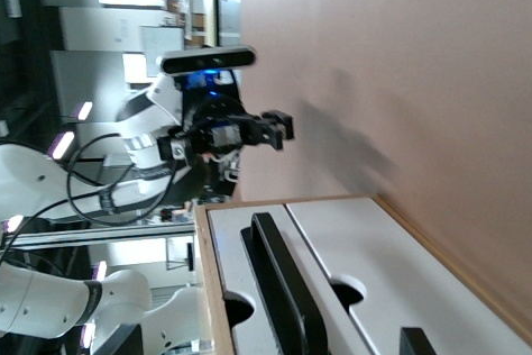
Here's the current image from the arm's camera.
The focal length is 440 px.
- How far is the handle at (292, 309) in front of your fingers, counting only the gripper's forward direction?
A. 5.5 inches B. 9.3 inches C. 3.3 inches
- C
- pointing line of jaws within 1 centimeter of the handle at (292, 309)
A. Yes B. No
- B
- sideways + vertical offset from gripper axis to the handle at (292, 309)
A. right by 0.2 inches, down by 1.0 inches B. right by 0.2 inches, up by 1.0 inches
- A
